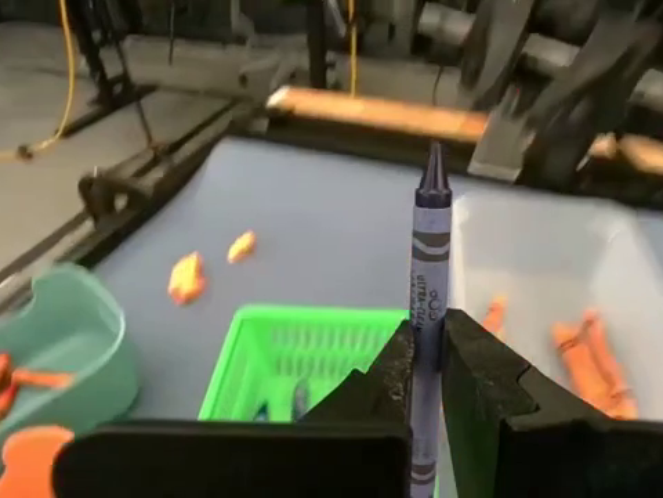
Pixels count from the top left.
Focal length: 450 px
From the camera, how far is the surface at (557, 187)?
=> 42 cm.
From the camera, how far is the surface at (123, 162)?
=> 224 cm.
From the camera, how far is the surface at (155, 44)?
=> 355 cm.
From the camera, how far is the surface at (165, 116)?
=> 266 cm.
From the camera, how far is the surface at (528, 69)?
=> 26 cm.
